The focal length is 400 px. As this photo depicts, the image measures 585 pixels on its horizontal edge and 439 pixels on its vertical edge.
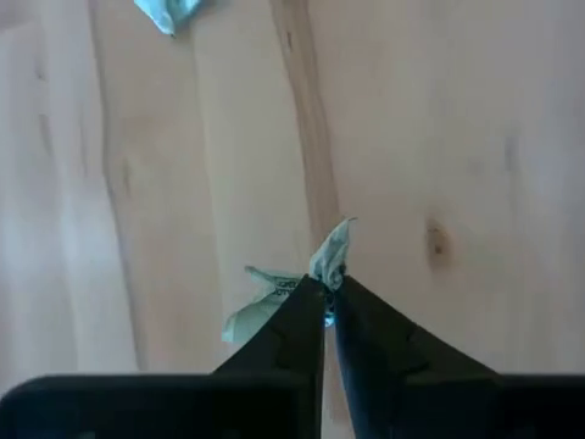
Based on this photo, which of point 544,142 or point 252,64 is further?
point 252,64

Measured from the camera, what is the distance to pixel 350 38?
0.152m

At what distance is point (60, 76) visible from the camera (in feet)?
0.656

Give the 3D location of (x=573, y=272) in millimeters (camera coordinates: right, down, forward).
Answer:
(93, 18, 129)

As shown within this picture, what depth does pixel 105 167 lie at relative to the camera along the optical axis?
19.2 cm

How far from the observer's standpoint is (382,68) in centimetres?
14.9

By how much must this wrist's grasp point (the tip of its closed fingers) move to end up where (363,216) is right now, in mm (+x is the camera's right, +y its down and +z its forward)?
(17, -21, 42)

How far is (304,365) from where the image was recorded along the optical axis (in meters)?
0.060

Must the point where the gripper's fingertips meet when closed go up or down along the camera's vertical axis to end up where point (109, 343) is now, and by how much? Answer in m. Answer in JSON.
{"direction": "down", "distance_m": 0.041}

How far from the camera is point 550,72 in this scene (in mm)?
131

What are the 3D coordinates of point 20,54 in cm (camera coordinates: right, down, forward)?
(-14.5, -8.8, 20.9)

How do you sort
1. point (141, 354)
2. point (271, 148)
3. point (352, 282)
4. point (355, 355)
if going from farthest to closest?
point (141, 354) > point (271, 148) > point (352, 282) > point (355, 355)

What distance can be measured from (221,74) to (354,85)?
58 millimetres

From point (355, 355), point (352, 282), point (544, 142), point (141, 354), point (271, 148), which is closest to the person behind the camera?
point (355, 355)

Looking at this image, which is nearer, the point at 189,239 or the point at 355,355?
the point at 355,355

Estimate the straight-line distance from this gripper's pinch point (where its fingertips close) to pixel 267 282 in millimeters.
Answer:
60

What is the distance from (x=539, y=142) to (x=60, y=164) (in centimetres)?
21.3

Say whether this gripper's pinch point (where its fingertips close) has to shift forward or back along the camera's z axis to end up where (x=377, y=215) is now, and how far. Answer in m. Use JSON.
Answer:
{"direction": "forward", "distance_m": 0.041}

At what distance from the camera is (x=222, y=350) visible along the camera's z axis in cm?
17.3

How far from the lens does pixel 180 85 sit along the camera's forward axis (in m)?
0.177

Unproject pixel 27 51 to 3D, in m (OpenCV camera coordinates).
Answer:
(-0.140, -0.088, 0.207)

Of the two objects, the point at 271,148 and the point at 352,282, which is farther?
the point at 271,148

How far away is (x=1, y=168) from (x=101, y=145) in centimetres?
7.0

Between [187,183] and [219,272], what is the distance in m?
0.042

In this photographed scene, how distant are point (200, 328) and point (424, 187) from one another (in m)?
0.113

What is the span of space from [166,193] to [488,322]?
0.142m

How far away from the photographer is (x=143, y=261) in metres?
0.186
